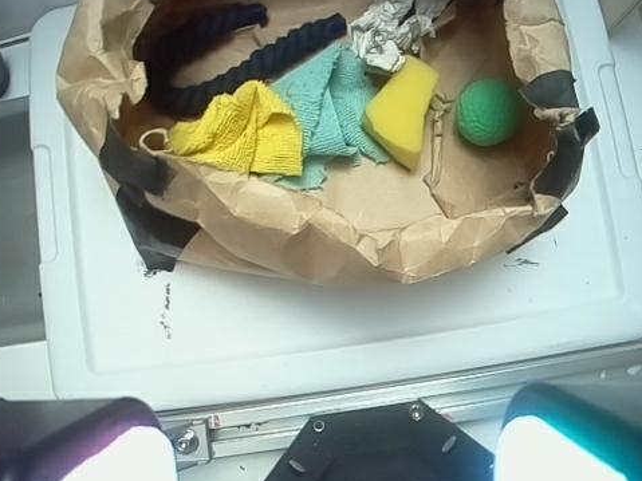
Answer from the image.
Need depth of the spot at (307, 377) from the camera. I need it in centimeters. about 27.7 cm
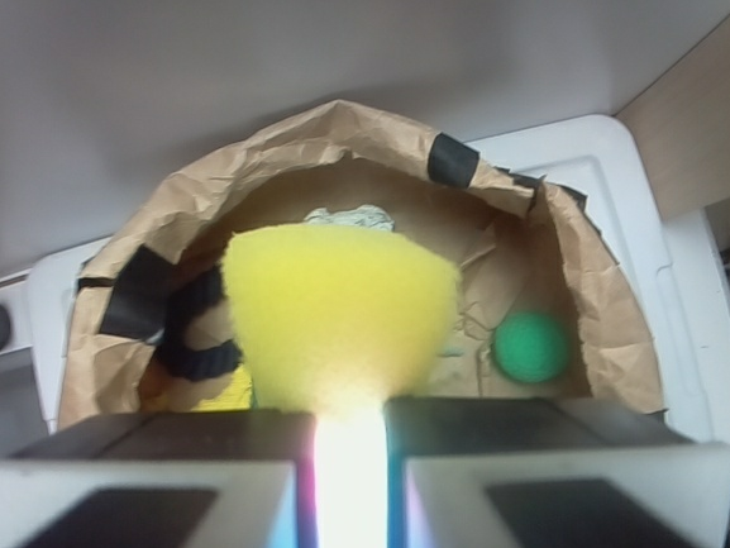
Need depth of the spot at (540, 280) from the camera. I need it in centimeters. about 26.0 cm
